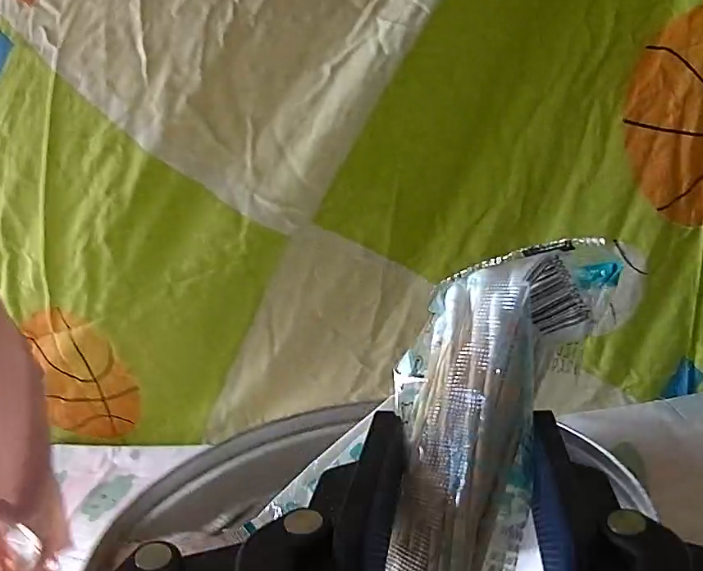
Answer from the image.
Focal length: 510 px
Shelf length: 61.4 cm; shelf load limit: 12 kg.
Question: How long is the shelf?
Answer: The shelf is 61.4 cm long.

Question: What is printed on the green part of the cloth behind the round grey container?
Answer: orange basketballs

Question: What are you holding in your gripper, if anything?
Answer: You are holding a clear plastic pack of thin sticks with white tips, which look like cotton swabs.

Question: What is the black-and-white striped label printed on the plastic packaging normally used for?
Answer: scanning to identify the product

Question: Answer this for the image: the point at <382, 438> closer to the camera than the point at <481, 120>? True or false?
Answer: True.

